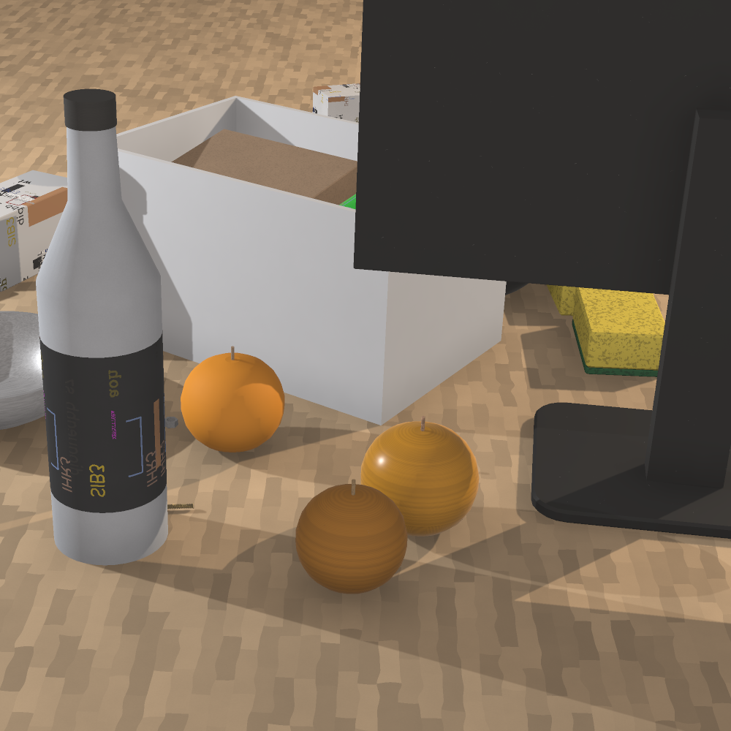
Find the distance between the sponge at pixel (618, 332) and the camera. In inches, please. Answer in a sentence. The distance between the lens and the sponge at pixel (618, 332) is 46.1 inches.
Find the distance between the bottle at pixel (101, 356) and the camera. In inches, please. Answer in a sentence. The distance between the lens and the bottle at pixel (101, 356) is 33.0 inches.
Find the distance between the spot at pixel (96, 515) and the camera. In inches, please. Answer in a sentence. The distance between the lens and the spot at pixel (96, 515) is 34.9 inches.
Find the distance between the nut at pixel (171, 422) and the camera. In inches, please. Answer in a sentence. The distance between the lens and the nut at pixel (171, 422) is 42.2 inches.
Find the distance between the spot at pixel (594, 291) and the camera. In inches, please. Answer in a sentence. The distance between the lens and the spot at pixel (594, 291) is 49.3 inches.
